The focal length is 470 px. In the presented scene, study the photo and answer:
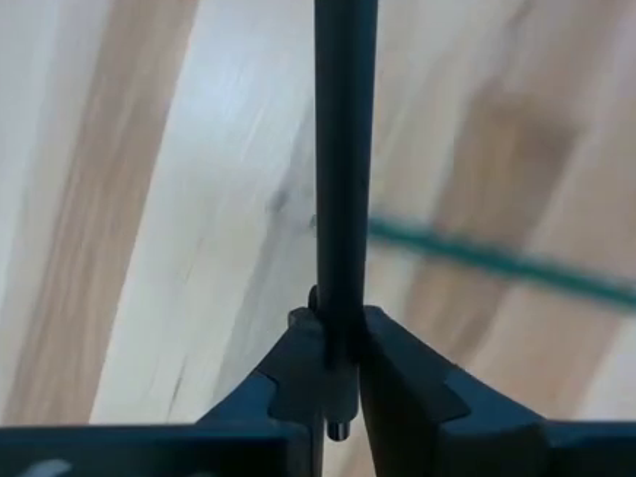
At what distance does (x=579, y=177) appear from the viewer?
17.3 cm

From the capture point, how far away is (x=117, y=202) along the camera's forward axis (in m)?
0.173

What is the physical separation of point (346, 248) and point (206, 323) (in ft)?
0.346

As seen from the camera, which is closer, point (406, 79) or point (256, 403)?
point (256, 403)

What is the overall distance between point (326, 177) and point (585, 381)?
0.158 meters

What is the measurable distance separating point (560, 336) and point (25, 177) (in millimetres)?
213

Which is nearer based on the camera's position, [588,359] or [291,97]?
[291,97]

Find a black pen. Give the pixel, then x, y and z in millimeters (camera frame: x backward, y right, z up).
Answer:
(343, 155), at (-89, 5, 16)

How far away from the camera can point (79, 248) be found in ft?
0.581

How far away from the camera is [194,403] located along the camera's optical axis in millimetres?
191

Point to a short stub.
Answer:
(331, 422)

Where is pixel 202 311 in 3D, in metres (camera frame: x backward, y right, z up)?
(-0.183, -0.046, -0.029)

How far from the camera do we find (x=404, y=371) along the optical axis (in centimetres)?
7.6

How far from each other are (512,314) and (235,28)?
146mm

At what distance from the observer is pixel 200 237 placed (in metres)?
0.176

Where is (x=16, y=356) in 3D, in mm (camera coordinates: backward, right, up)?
(-186, -124, -49)

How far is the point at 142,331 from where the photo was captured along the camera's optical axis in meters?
0.184

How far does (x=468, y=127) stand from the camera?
6.66 inches
